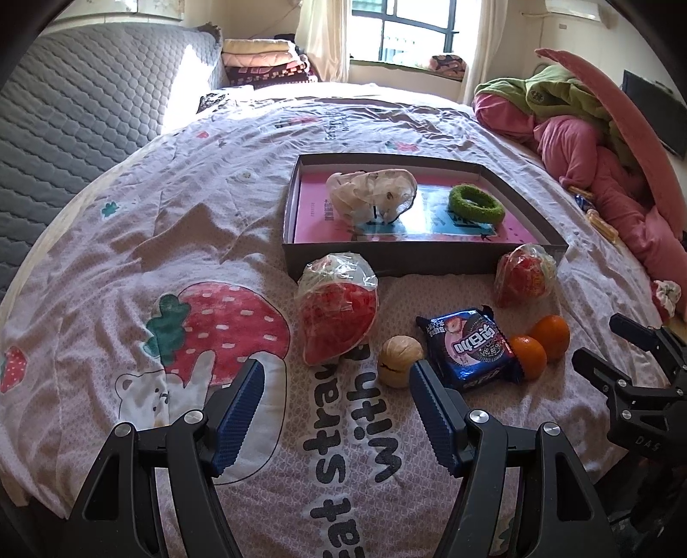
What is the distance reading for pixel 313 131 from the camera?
1.622ft

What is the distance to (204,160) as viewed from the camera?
38.6 centimetres

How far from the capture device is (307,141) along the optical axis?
0.454 m

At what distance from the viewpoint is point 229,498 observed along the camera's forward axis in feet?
0.344

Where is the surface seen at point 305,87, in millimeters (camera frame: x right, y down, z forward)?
(-178, -1102, 1087)

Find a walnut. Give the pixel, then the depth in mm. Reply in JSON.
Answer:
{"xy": [400, 361], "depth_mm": 148}

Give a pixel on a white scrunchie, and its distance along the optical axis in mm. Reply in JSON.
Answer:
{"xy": [372, 191], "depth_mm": 227}

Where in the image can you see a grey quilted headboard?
[86,107]

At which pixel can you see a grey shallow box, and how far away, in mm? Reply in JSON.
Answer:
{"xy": [404, 258], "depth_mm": 209}

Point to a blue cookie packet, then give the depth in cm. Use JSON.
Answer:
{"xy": [470, 348], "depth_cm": 15.6}

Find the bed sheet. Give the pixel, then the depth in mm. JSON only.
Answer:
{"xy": [193, 241], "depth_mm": 254}

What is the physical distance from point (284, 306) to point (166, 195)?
28.7 cm

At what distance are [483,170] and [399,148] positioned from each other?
0.177 m

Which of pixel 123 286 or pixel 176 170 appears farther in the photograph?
pixel 176 170

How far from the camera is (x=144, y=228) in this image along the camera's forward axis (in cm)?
25.8

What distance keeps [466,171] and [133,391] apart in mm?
506

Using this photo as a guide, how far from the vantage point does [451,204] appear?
0.950ft

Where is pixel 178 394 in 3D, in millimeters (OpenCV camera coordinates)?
(-108, 67, 146)

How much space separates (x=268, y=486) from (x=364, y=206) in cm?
23.4

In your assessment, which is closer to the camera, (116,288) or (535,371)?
(535,371)

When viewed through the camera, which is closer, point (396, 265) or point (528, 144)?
point (396, 265)

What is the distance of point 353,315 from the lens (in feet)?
0.482

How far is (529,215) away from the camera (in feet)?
0.906
